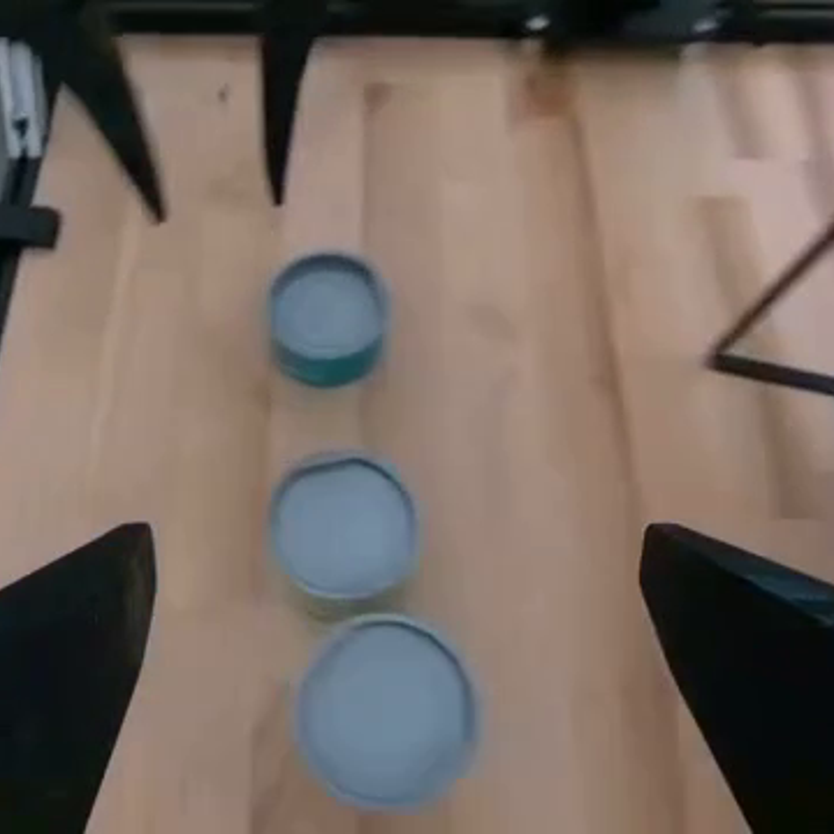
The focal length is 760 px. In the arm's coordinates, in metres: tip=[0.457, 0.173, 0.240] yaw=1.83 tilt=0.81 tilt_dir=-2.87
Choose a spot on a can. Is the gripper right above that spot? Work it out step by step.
Can: pixel (385, 707)
Where the gripper would land: (379, 687)
Offset right in the image ≈ 0.001 m
Offset up in the image ≈ -0.007 m
Image right, in the arm's axes = (cos(yaw), sin(yaw)) = (cos(1.83), sin(1.83)) = (-0.256, 0.967)
Image up, in the arm's axes = (-sin(yaw), cos(yaw)) = (-0.967, -0.256)
Move = offset right * image right + offset up * image up = 0.001 * (-0.256, 0.967) + (-0.007) * (-0.967, -0.256) = (0.007, 0.003) m
Goal = tip + move = (0.457, 0.173) + (0.007, 0.003) = (0.464, 0.176) m
Length of the move = sqrt(0.007^2 + 0.003^2) = 0.008 m
Lined up (within 0.02 m)? 0.008 < 0.02, so yes
